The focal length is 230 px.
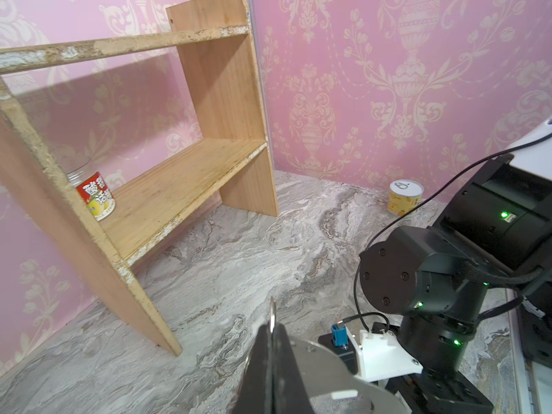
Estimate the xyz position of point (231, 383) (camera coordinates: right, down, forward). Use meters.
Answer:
(-0.069, 0.257, 0.365)

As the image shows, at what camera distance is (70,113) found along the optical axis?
0.43m

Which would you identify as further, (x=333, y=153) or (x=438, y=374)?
(x=333, y=153)

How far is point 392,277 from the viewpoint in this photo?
0.658 feet

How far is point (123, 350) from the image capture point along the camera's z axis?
1.403 feet

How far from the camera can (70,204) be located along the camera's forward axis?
0.23 meters

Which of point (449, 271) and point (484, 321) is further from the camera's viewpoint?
point (484, 321)

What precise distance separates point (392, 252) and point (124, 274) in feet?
1.00

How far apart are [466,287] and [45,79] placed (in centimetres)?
65.8

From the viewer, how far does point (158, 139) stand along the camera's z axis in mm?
587

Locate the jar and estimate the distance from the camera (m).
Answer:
(95, 195), 0.352 m

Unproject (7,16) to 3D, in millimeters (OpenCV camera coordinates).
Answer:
(-414, -274, 347)

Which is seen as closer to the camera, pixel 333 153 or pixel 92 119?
pixel 92 119

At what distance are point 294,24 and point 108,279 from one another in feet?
2.43

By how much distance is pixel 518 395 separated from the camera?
313 mm

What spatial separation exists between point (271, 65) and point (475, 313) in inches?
31.11

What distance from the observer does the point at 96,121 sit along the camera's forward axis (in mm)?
470

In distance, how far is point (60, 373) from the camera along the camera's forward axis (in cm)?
41.0
